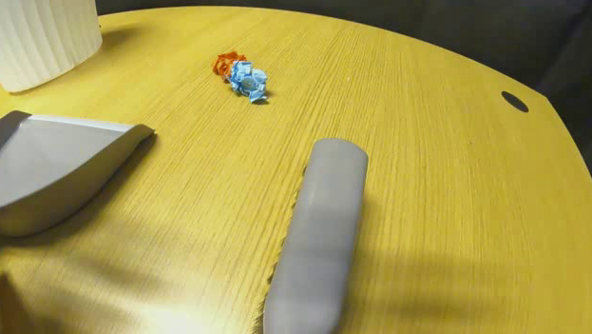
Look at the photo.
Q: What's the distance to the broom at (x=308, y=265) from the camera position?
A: ~12.6 cm
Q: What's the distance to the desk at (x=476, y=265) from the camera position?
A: ~20.3 cm
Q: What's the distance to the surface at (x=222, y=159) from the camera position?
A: ~25.0 cm
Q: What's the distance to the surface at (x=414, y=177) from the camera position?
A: ~26.0 cm
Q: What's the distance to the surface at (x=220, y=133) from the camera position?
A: ~27.2 cm
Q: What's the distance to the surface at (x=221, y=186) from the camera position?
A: ~23.0 cm
